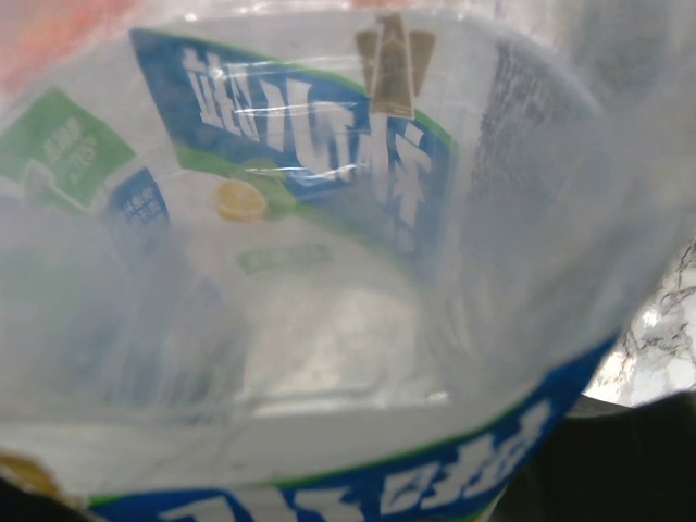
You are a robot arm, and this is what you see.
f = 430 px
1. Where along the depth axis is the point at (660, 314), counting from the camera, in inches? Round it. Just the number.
10
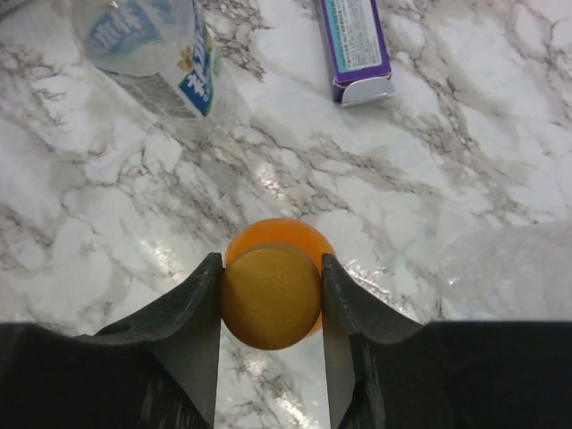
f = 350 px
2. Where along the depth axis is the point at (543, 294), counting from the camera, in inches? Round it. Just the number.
12
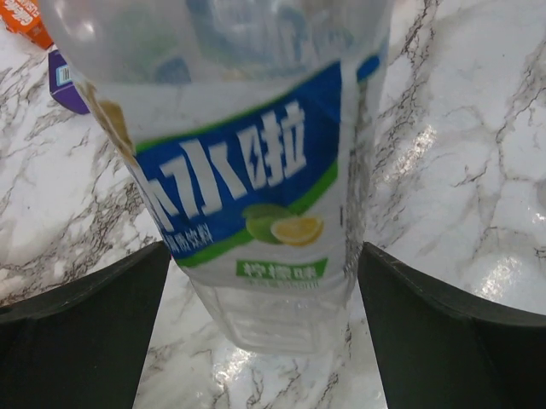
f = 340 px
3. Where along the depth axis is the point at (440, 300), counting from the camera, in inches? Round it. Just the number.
3
